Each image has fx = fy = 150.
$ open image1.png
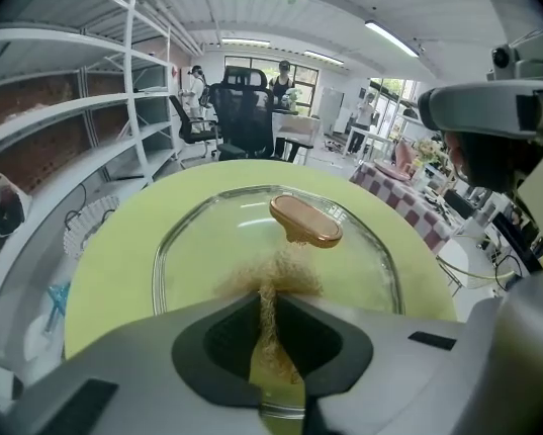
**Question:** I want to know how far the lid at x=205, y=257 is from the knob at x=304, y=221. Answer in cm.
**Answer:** Approximately 11.9 cm.

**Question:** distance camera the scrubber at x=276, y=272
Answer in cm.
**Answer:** Approximately 11.1 cm.

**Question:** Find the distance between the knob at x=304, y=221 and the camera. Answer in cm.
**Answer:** Approximately 13.1 cm.

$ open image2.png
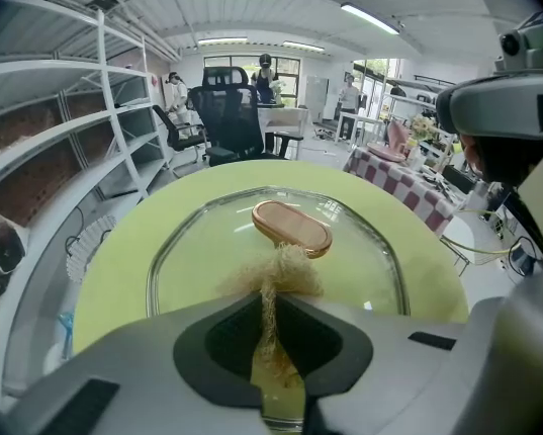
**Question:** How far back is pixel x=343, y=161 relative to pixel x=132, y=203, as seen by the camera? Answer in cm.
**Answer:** Approximately 144.0 cm.

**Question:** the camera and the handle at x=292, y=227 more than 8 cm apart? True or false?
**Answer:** True.

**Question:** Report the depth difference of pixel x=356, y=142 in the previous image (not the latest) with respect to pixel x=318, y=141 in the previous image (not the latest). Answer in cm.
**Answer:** Approximately 166.7 cm.

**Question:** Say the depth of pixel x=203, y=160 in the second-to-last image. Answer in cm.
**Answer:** Approximately 222.3 cm.

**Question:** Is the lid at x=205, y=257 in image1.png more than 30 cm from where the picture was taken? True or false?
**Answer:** False.

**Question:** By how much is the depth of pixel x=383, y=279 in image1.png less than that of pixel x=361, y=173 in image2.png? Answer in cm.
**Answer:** 64.6 cm.

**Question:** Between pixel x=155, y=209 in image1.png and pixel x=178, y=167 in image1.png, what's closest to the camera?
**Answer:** Pixel x=155, y=209 in image1.png.

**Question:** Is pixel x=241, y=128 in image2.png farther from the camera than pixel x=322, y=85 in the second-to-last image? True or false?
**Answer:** False.

